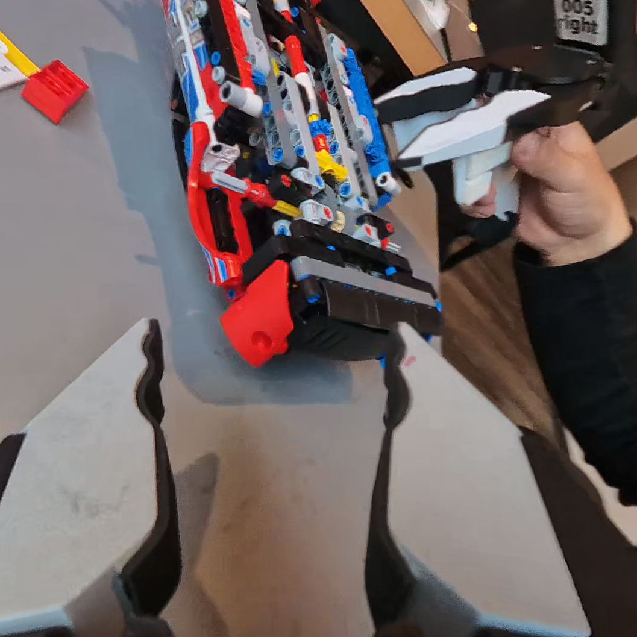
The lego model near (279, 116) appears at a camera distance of 21.7cm.
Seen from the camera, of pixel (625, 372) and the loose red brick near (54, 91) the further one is pixel (625, 372).
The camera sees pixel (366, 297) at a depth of 19.9cm.
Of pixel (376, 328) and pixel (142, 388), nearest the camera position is pixel (142, 388).
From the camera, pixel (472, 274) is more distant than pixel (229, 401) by 300.2cm.
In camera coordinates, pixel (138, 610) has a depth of 6.4cm.
